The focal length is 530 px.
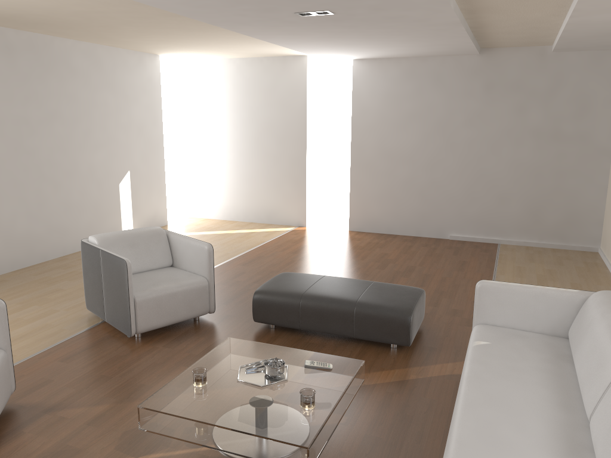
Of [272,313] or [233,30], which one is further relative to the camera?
[233,30]

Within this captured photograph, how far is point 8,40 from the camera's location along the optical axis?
558 cm

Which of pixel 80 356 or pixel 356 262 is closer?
pixel 80 356

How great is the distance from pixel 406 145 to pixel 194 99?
3.56 m

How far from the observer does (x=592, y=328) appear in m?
2.78

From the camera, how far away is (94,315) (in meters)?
4.56

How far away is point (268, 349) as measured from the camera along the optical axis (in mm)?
3224

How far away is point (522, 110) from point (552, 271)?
2.22m

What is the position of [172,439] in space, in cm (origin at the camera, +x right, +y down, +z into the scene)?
(-71, 112, 281)

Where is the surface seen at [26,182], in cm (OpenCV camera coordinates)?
(-313, -52, 594)

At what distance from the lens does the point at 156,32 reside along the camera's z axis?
5806 millimetres

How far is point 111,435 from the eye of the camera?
2.85 m

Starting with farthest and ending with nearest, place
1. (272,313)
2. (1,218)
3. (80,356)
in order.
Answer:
1. (1,218)
2. (272,313)
3. (80,356)

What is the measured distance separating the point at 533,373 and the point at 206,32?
4.76 metres

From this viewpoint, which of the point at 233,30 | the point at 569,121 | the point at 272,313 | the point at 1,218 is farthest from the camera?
the point at 569,121

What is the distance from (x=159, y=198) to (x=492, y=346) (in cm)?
621

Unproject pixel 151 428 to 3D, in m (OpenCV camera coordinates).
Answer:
(-0.76, 0.98, 2.60)

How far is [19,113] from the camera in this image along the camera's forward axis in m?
5.79

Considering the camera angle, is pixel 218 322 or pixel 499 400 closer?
pixel 499 400

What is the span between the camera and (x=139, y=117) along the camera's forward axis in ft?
25.0

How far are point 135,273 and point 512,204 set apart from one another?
16.6 feet

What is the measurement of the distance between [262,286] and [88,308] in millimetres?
1550

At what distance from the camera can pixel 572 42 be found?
581 cm
